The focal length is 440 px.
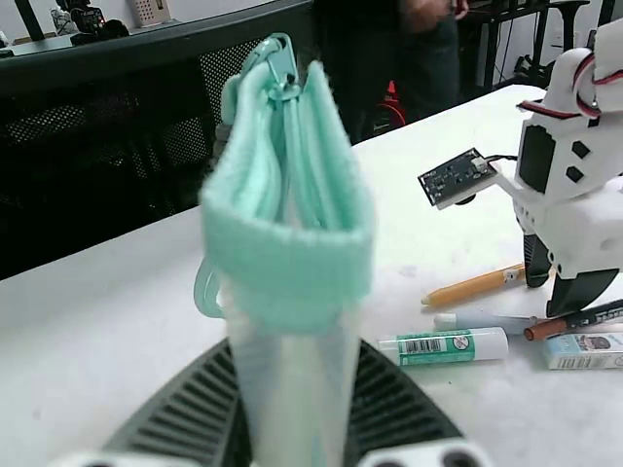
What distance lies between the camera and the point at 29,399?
0.303 meters

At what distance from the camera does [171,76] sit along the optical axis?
47.9cm

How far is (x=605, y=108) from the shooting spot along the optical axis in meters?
0.205

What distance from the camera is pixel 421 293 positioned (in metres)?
0.336

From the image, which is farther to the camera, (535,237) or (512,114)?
(512,114)

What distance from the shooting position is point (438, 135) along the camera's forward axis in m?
0.549

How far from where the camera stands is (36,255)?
1.799 feet

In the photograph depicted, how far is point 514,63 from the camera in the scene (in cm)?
216.8

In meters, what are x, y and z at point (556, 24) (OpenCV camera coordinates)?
(1.115, -0.977, 2.016)

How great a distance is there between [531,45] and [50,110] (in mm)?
2318

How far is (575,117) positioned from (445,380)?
6.48 inches

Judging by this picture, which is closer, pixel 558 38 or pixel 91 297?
pixel 91 297

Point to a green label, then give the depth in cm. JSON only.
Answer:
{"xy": [438, 347], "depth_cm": 27.9}

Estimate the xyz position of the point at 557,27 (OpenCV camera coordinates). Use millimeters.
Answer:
(1122, -966, 2020)

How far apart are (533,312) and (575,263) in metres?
0.066

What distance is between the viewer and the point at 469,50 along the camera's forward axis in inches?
82.66

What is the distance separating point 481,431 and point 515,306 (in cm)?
10.3
